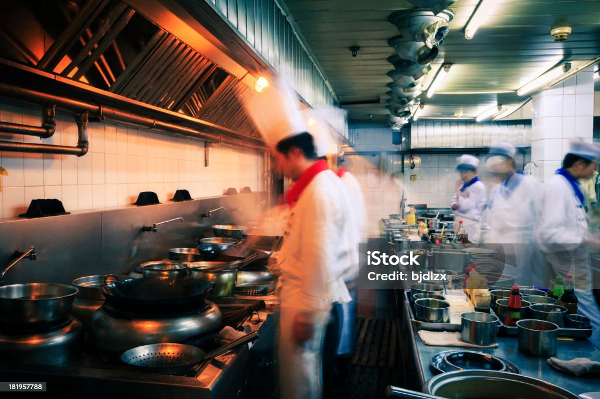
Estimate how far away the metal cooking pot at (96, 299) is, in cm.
216.4
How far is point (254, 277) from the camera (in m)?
3.05
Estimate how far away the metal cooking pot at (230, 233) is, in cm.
412.1
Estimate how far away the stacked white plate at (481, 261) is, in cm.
360.0
